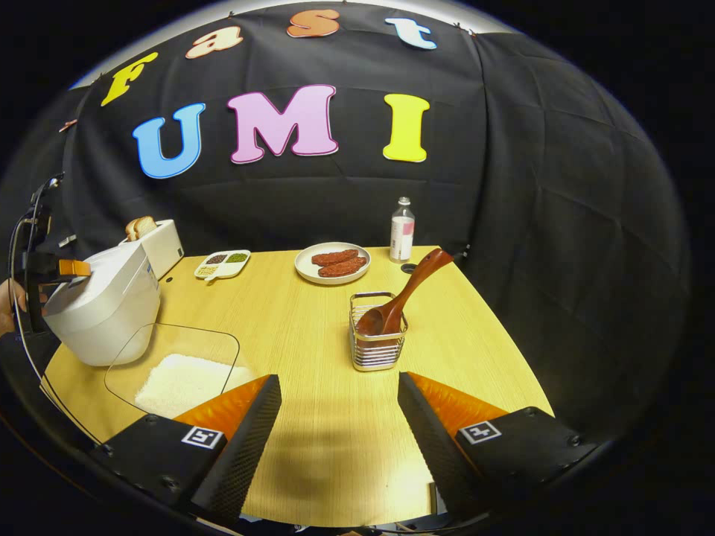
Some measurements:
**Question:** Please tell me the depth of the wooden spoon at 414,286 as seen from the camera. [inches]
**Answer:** Close to 12.3 inches.

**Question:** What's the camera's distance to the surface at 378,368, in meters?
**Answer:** 0.334 meters from the camera.

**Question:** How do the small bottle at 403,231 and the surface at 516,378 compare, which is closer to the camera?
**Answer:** The surface at 516,378 is nearer the lens.

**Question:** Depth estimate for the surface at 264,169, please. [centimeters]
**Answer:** I'd say 67.5 centimeters.

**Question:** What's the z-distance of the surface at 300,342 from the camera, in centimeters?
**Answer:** That's 39.4 centimeters.

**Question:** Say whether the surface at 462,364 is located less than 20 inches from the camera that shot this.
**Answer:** Yes.

